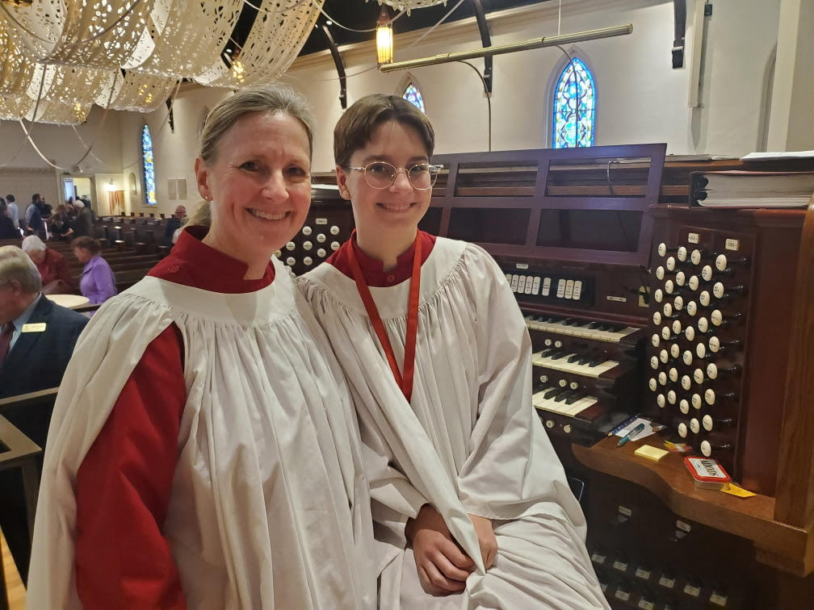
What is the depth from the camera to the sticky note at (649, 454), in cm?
217.0
